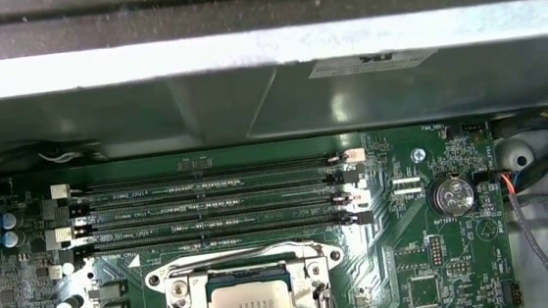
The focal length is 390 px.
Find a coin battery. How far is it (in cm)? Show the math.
Position in the image: (454, 193)
Edge pixels: (429, 196), (475, 196)
Size in the image = 475 - 429 = 46 px
True size ≈ 2.4 cm
Depth = focal length × true size / size in the image = 390 × 2.4 / 46 = 20.3 cm
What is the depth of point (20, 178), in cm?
19.8
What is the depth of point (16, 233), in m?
0.194
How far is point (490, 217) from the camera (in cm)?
20.8
